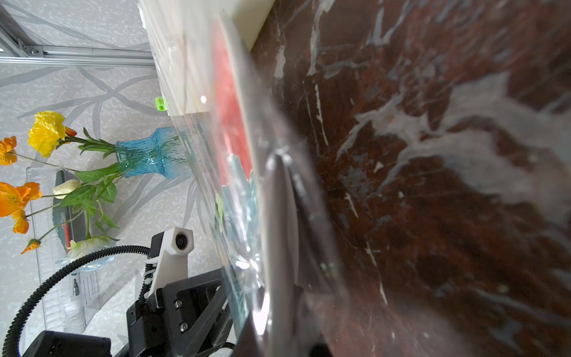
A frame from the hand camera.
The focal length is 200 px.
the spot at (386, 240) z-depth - 0.089 m
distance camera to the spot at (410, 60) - 0.068 m
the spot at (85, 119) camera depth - 0.565 m
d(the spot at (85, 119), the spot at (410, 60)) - 0.781 m
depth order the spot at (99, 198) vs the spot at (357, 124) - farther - The spot at (99, 198)
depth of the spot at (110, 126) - 0.586 m
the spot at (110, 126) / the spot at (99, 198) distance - 0.259 m
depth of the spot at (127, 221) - 0.576 m
